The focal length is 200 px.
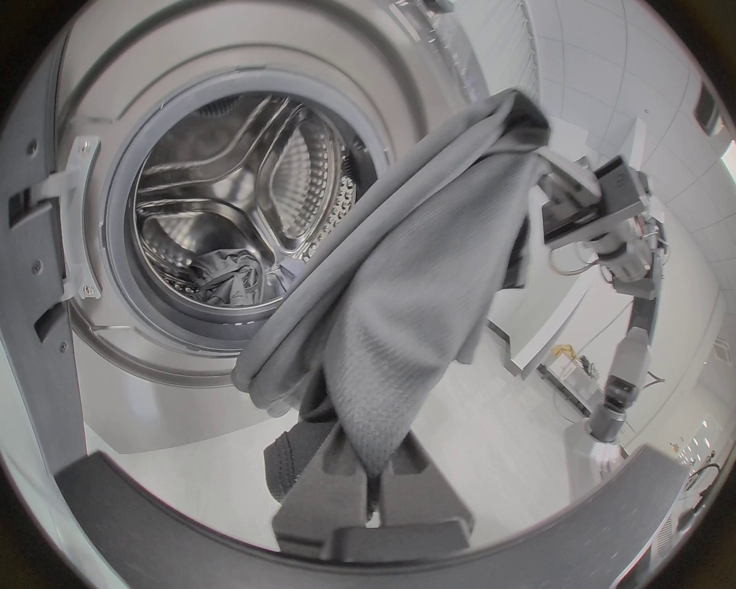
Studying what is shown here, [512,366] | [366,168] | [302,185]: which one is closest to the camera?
[366,168]

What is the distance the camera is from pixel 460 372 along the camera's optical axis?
3.584 ft

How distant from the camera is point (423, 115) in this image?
18.3cm

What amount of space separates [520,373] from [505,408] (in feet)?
2.720

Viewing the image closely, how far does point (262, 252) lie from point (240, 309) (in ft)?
0.814

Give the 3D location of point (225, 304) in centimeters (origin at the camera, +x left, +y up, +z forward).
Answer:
(24.3, -1.8, 29.6)

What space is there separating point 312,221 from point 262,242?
0.506ft

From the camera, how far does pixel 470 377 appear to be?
1.102m

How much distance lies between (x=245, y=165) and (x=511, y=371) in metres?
2.136

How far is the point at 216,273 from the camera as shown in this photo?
1.083 ft

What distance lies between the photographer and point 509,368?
4.861 feet

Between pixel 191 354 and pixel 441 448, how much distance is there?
0.775m

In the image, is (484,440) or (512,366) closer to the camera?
(484,440)

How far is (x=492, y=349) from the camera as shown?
175.6 cm

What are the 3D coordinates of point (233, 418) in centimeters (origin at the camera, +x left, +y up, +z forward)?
(26.8, -24.8, 31.0)

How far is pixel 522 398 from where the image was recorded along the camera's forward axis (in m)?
1.177

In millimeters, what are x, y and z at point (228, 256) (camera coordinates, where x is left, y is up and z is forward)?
(273, 74, 338)

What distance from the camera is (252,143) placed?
0.965ft

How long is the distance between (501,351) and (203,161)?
2.476 metres

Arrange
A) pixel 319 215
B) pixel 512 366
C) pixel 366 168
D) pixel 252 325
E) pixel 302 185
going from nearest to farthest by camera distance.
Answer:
pixel 366 168, pixel 252 325, pixel 302 185, pixel 319 215, pixel 512 366

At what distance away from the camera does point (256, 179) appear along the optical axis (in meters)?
0.345

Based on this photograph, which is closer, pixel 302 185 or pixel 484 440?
pixel 302 185

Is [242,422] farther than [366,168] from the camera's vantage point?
Yes
